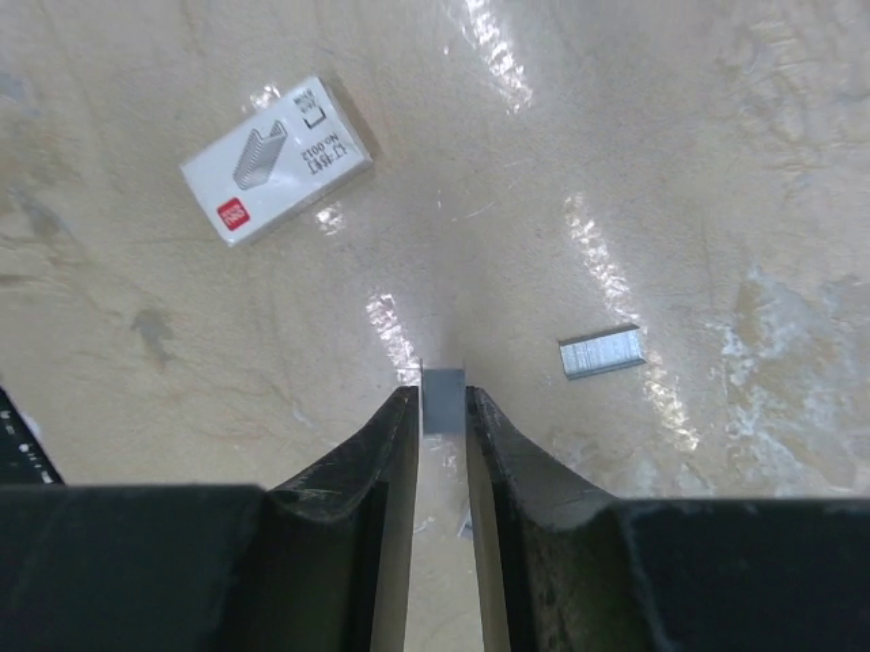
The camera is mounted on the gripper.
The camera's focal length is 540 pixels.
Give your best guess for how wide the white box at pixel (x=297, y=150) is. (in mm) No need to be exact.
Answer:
about 31mm
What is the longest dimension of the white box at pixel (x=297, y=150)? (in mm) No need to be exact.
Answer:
about 55mm
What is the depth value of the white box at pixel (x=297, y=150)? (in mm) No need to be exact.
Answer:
about 166mm
